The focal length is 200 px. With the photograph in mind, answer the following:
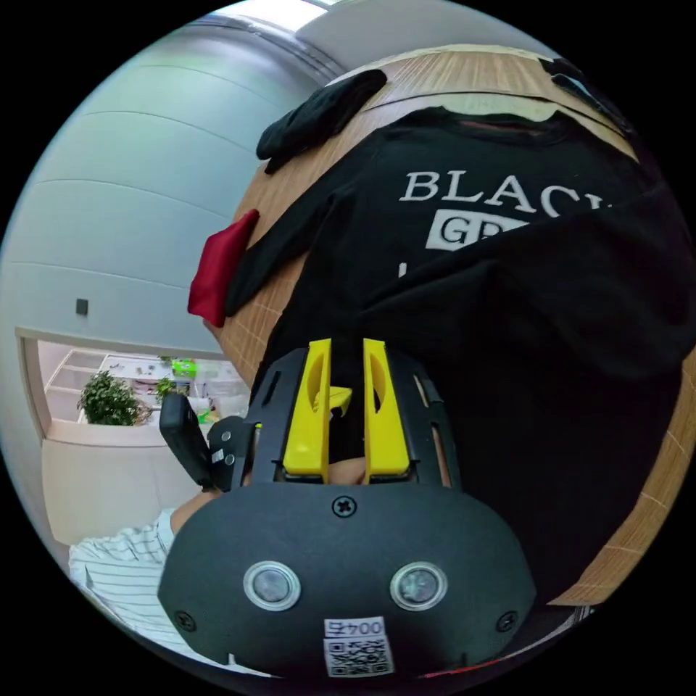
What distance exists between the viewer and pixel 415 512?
0.042 m

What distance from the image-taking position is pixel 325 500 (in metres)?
0.046

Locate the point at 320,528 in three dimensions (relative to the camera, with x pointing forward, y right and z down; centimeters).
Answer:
(4.0, -0.6, 4.5)

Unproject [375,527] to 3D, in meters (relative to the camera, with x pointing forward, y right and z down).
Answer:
(0.040, 0.008, 0.044)

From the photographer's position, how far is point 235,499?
0.045m

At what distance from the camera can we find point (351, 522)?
0.137ft

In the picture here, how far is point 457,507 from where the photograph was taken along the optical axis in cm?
4.2

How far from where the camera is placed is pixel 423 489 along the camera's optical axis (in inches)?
1.86

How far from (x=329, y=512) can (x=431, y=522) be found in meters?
0.027

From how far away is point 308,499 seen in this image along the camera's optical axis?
0.153 ft

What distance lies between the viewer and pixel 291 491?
48mm

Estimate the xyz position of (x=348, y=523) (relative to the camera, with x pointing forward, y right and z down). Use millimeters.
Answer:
(42, 1, 44)

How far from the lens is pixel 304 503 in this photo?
0.046m

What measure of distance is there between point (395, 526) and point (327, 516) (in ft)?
0.059
